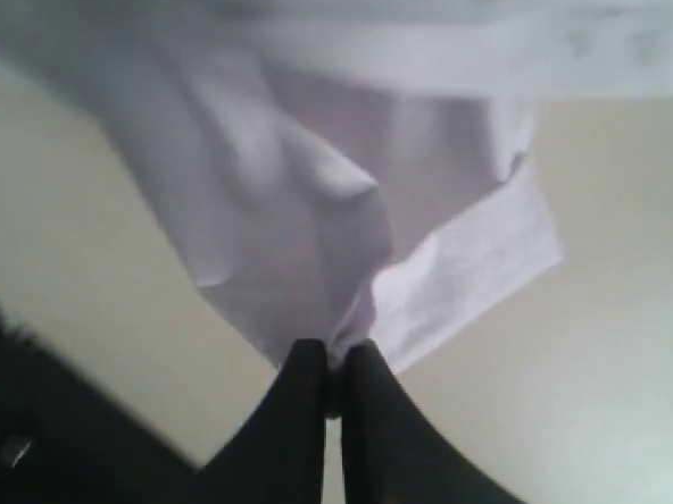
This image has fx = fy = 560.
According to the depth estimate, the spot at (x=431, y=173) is 17.0 cm from the camera.
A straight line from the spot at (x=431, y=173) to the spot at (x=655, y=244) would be 7.5 cm long.
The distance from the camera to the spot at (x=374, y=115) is 16.3 cm.
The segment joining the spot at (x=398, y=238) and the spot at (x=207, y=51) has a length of 7.9 cm.
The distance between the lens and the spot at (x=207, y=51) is 15.5 cm.
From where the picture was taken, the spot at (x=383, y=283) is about 18.1 cm away.
